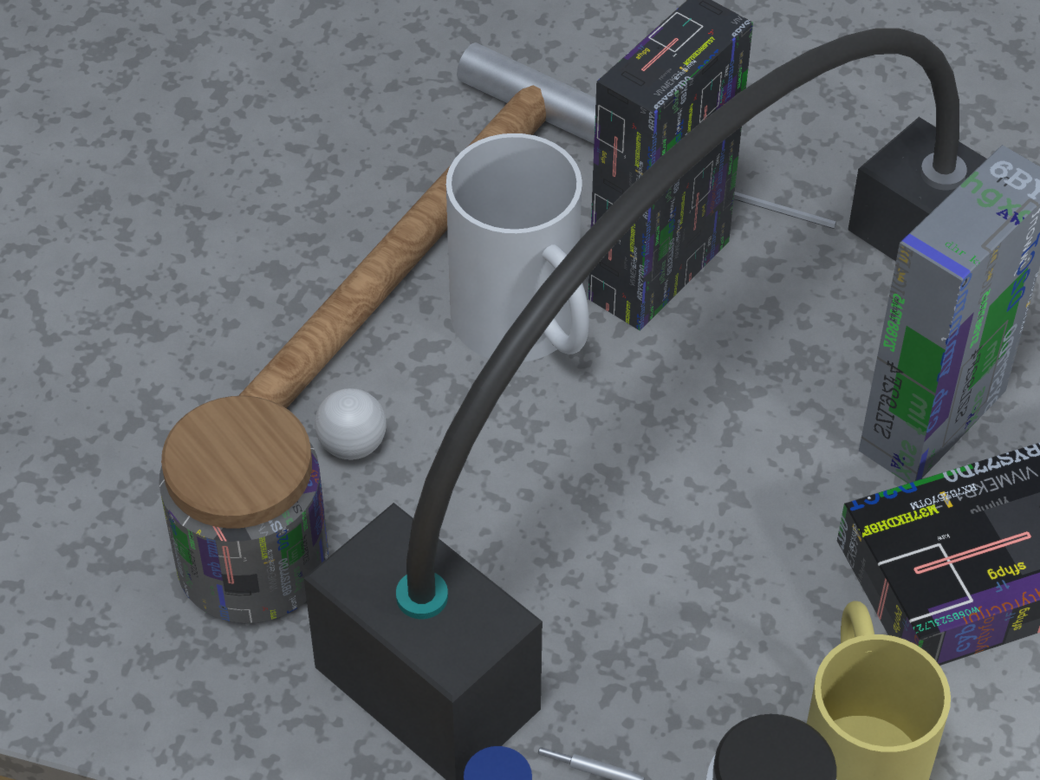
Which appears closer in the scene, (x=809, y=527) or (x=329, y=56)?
(x=809, y=527)

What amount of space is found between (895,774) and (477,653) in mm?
211

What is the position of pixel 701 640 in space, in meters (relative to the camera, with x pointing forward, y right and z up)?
(1.244, 0.097, -0.133)

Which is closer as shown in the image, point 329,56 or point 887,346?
point 887,346

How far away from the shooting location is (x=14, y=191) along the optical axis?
1441 millimetres

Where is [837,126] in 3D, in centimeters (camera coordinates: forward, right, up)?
(147.7, 20.0, 16.6)

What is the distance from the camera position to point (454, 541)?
1283 mm

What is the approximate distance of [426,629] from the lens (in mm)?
1143

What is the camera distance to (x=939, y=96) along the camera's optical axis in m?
1.331

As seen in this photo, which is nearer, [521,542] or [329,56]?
[521,542]

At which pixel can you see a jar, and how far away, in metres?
(243, 508), 1.171 metres

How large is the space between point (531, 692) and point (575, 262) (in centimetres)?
24.3

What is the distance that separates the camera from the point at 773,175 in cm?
145.1

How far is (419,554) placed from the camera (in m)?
1.110

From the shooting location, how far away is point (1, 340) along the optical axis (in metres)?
1.369

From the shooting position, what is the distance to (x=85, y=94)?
149.3cm

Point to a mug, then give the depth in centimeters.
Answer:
(879, 703), 120.0 centimeters

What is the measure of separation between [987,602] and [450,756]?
0.954 ft

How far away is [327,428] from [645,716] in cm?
23.9
